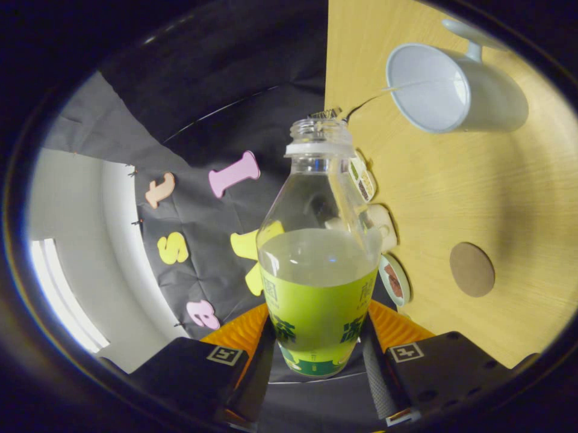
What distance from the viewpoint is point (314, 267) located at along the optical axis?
78mm

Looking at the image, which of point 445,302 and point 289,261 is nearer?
point 289,261

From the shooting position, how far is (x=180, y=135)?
0.947 metres

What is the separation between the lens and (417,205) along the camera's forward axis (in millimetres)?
403

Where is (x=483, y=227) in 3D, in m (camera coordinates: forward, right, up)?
(0.174, 0.283, -0.016)

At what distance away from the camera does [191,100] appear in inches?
27.95

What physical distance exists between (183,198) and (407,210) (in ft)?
3.465

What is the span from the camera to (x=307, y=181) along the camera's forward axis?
8.8 centimetres

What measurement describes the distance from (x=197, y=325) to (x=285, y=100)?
162.1 cm

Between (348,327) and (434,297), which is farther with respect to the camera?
(434,297)

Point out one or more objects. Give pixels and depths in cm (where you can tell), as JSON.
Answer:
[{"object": "white wall", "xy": [85, 240]}, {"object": "wooden table", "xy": [530, 198]}, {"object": "white mug", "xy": [452, 90]}, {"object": "clear uncapped bottle", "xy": [318, 240]}, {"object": "round brown coaster", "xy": [472, 269], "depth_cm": 22.0}]

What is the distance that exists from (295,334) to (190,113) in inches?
45.80

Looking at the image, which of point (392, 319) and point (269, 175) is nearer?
point (392, 319)

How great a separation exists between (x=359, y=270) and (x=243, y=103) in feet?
3.719

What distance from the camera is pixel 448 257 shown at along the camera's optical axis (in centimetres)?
31.2

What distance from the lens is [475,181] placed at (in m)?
0.167

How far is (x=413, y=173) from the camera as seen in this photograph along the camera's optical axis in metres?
0.357

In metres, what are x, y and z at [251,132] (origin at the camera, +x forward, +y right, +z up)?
(0.882, -0.205, 0.486)
